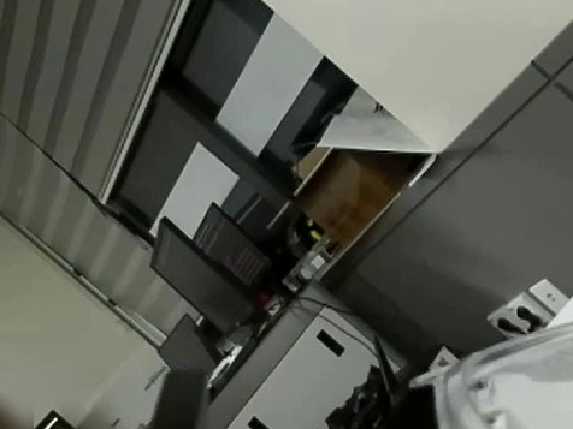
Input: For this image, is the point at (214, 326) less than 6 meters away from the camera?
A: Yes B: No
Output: A: Yes
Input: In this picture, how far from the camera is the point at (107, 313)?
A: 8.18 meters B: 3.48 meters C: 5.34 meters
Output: C: 5.34 meters
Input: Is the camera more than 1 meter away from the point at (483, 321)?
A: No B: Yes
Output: B: Yes
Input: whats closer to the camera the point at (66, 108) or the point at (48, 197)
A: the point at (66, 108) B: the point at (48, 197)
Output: A: the point at (66, 108)
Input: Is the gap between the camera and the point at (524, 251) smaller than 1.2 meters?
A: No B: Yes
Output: A: No
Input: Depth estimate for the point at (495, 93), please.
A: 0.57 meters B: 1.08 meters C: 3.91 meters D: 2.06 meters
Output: D: 2.06 meters
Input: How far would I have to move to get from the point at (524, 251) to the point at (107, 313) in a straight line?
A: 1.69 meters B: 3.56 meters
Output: B: 3.56 meters
